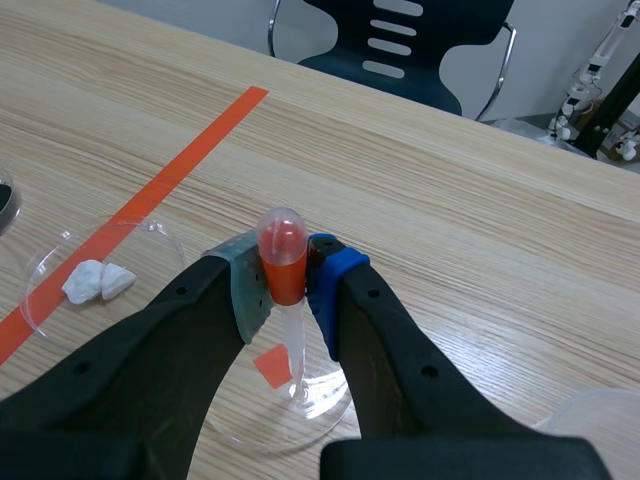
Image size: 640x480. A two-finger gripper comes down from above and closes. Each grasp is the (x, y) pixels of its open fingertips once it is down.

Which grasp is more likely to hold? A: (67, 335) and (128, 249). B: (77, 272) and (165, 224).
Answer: A

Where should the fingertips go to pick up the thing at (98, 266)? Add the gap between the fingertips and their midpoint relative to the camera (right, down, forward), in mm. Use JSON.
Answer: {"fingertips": [[53, 315], [146, 262]], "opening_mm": 57, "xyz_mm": [-134, 30, 234]}

